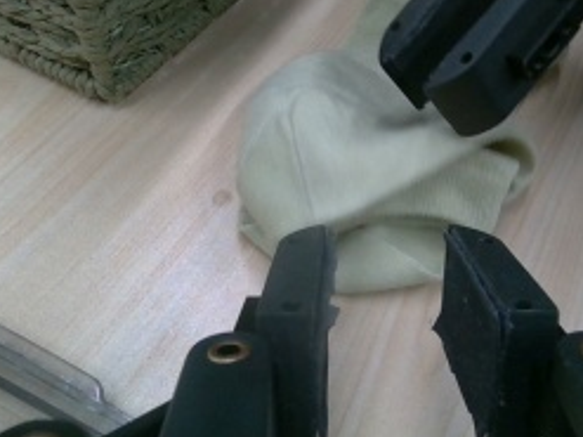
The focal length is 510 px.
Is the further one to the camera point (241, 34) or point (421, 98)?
point (241, 34)

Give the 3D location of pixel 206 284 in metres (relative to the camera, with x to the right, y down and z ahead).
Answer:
(-0.024, 0.019, 0.149)

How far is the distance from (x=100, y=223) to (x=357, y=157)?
84mm

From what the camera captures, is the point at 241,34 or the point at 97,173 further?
the point at 241,34

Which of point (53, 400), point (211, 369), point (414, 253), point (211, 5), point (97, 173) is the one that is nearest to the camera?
point (211, 369)

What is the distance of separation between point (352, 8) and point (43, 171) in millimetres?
146

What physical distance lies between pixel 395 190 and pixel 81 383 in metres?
0.09

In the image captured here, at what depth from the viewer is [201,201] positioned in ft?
0.54

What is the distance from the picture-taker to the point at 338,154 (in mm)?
115

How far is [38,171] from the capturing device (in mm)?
165

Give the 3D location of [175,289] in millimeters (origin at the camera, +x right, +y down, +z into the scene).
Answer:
(-32, 20, 147)

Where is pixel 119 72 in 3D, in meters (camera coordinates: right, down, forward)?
(-0.056, -0.048, 0.176)

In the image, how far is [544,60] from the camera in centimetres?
11.9

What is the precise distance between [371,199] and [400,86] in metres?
0.04

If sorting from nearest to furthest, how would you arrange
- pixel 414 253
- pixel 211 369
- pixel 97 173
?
pixel 211 369
pixel 414 253
pixel 97 173

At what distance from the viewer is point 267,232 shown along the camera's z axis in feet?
0.47

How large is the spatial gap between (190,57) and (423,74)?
0.325ft

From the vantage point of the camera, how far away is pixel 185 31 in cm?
19.8

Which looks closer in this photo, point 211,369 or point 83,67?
point 211,369

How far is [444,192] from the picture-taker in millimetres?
124

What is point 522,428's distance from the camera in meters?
0.06

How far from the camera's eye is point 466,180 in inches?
4.93

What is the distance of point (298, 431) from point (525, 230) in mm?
133
